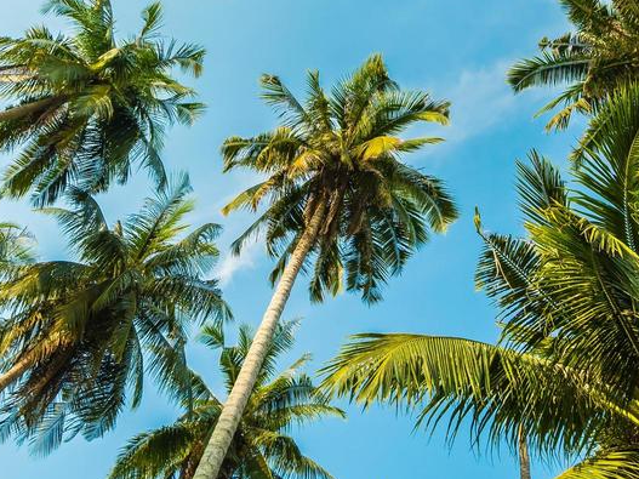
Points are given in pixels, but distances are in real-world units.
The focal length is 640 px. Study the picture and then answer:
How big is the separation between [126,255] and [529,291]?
12779 mm

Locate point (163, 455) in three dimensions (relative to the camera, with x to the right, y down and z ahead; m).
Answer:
(-4.19, 5.64, 20.54)

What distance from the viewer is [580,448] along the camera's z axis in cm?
698

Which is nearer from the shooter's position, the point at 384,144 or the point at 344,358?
the point at 344,358

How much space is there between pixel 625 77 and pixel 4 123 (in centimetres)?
1613

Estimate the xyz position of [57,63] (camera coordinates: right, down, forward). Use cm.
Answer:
(-625, -448, 1567)

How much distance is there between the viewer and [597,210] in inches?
252

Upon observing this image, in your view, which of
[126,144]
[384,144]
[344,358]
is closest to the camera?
[344,358]

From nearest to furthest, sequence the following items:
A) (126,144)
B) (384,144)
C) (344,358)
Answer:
(344,358) < (384,144) < (126,144)

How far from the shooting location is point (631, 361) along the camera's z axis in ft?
21.0

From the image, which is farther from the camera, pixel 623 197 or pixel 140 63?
pixel 140 63

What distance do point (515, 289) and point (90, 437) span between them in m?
14.5

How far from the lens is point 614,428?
21.7ft

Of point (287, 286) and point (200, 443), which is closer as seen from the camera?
point (287, 286)

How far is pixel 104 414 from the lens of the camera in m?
18.8

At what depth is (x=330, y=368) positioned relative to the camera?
624 cm

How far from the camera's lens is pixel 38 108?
16901 mm

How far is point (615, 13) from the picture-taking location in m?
14.7

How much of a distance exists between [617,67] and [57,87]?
14.2 m

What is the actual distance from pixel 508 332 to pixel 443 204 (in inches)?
414

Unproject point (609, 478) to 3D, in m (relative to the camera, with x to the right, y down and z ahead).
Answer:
(2.45, 1.88, 5.62)

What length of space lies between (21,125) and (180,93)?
409cm

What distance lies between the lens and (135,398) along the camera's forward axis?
62.1 ft
